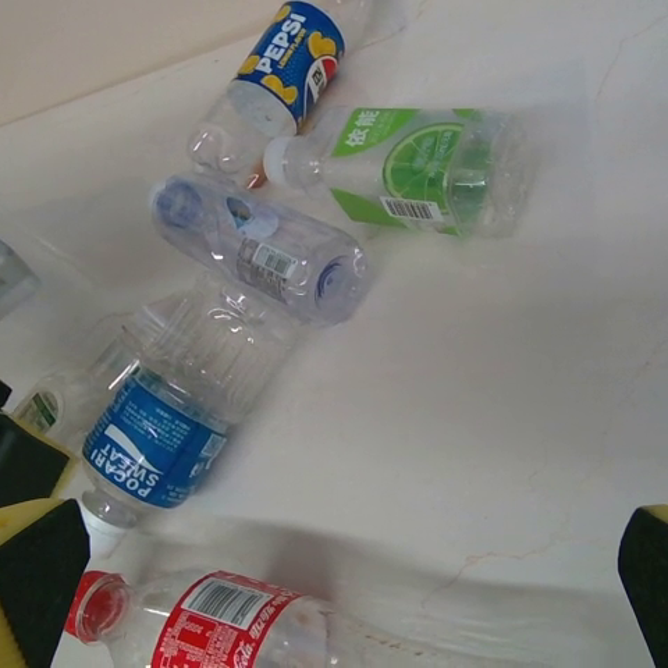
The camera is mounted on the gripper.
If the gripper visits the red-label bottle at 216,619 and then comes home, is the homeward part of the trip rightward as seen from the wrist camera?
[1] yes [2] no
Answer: 1
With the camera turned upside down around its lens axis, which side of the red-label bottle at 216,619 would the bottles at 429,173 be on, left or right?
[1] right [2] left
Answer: 2
